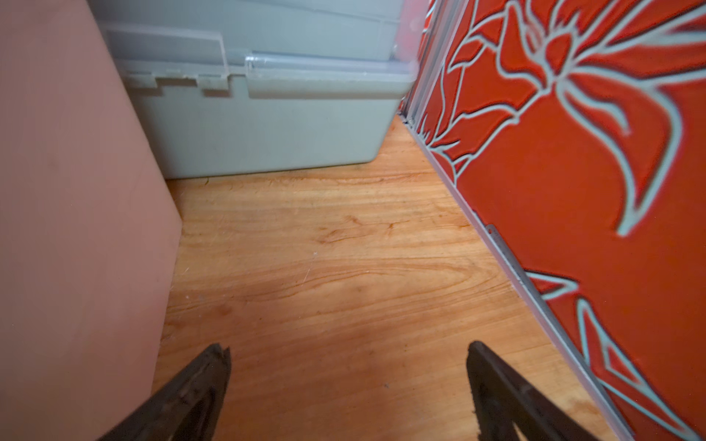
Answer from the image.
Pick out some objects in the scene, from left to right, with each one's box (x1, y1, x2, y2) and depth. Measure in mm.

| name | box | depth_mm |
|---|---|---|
| gray plastic storage box | [89, 0, 427, 178] | 189 |
| pink panel | [395, 0, 428, 62] | 221 |

